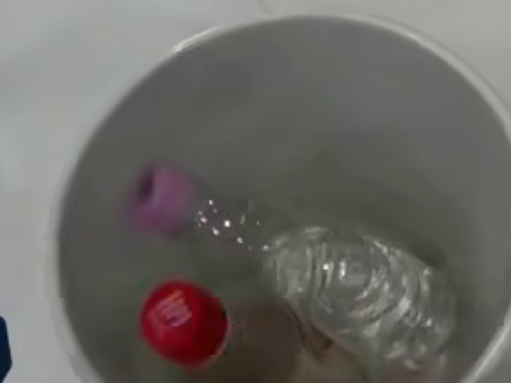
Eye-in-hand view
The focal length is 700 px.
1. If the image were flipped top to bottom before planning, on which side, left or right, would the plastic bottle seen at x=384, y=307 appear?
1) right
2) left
1
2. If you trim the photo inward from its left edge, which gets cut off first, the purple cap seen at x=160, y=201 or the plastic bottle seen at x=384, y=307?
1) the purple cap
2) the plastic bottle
1
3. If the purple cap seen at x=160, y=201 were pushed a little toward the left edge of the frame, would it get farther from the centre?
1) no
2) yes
2
